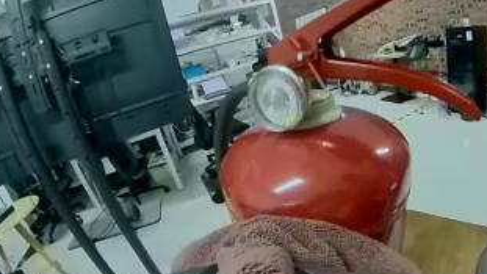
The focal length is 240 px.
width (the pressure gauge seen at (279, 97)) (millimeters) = 31
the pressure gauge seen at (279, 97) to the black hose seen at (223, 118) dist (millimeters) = 87
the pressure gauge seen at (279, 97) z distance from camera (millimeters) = 120
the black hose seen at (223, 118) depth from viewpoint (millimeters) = 198
